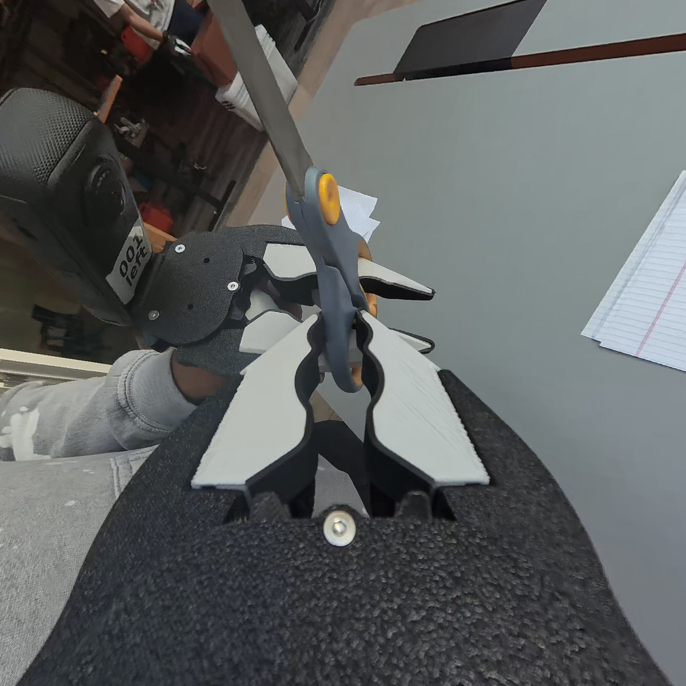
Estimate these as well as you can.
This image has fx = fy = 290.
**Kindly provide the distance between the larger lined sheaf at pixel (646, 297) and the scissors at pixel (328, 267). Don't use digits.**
thirty-three centimetres

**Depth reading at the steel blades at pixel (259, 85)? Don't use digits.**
eight centimetres

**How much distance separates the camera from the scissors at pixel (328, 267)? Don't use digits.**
twelve centimetres

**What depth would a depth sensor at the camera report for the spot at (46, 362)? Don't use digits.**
two hundred twenty-nine centimetres

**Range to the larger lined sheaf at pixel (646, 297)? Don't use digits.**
twenty-eight centimetres

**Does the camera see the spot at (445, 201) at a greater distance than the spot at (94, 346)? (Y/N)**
N

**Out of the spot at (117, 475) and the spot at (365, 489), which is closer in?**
the spot at (117, 475)

